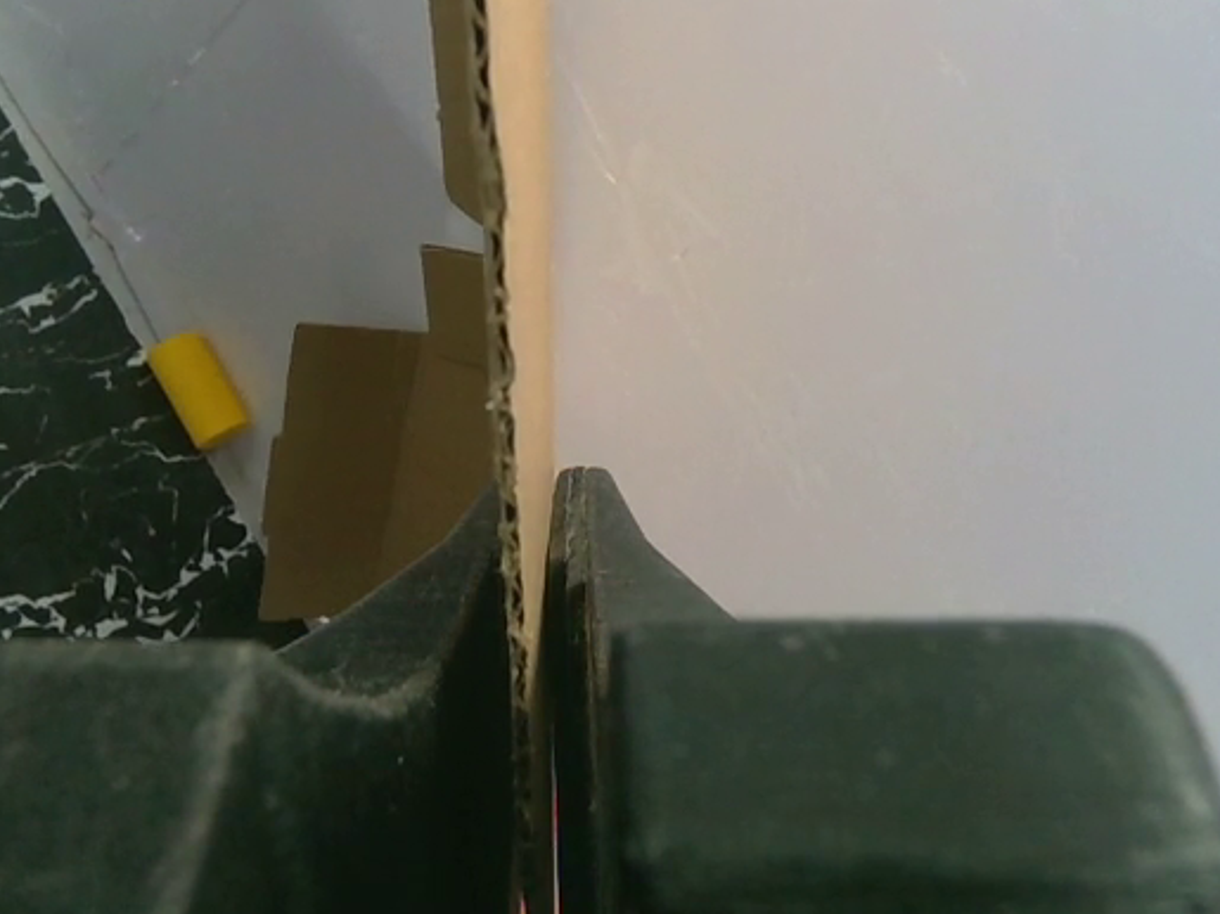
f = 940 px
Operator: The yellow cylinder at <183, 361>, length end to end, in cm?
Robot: 5.9 cm.
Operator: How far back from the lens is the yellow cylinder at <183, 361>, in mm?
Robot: 493 mm.
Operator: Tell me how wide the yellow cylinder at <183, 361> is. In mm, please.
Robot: 32 mm.
